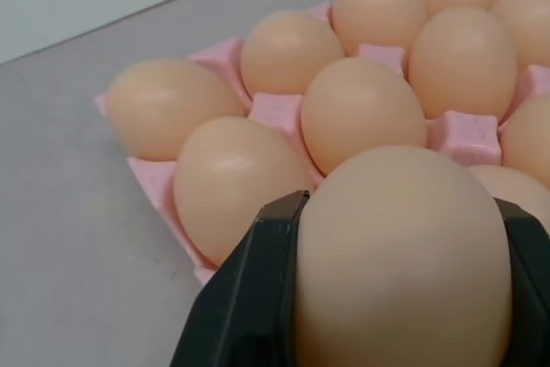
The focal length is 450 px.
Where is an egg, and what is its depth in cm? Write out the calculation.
Position in the image: (159, 100)
Edges: (116, 135), (213, 74)
Size in pixels = √((213 − 116)² + (135 − 74)²) = 115 px
Real size ≈ 3.6 cm
Distance = focal length × real size ÷ size in pixels = 450 × 3.6 ÷ 115 = 14.1 cm
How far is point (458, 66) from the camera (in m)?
0.150
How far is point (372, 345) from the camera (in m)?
0.066
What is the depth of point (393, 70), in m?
0.146
